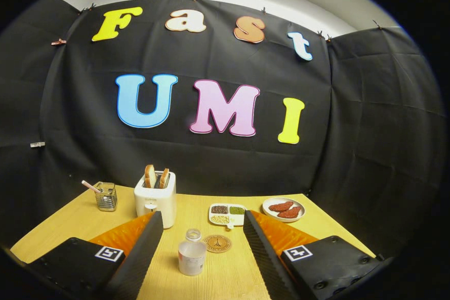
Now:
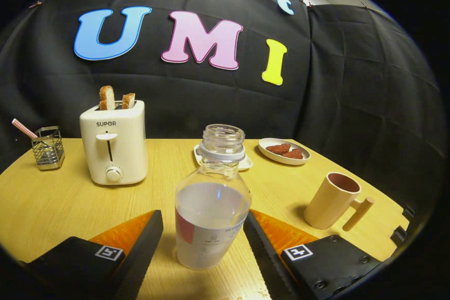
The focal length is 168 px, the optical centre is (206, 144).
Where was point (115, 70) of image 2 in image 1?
[153, 137]
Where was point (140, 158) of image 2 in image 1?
[170, 217]
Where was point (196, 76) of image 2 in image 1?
[219, 143]
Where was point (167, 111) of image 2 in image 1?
[195, 172]
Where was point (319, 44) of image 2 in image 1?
[338, 89]
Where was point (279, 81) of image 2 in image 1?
[295, 140]
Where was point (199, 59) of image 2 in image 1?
[221, 129]
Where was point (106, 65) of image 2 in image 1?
[146, 132]
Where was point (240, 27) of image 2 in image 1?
[257, 91]
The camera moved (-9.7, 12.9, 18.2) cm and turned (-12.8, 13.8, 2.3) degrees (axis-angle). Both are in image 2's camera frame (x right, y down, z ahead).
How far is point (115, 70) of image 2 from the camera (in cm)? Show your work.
Same point in image 1: (153, 137)
Lens distortion: too large to triangulate
Depth ≈ 50.0 cm
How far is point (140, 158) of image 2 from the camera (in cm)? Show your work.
Same point in image 1: (170, 217)
Lens distortion: too large to triangulate
Depth ≈ 29.9 cm
